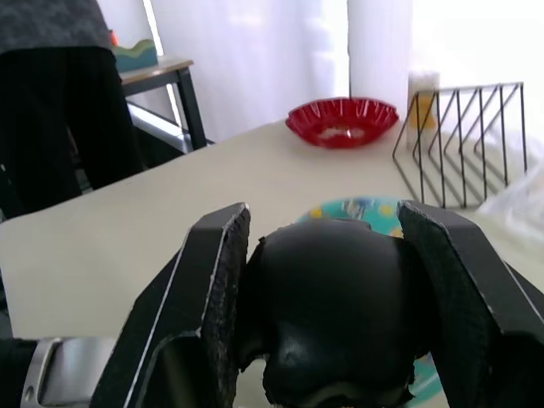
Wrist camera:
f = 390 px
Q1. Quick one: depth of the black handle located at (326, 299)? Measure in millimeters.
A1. It's about 70 millimeters away.

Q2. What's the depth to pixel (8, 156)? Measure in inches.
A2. It's about 38 inches away.

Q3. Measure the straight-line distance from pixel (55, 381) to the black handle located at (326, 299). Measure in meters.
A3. approx 0.28 meters

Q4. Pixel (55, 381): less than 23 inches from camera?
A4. yes

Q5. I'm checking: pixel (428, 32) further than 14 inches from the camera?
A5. yes

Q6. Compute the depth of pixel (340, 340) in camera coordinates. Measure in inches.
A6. Approximately 3 inches.

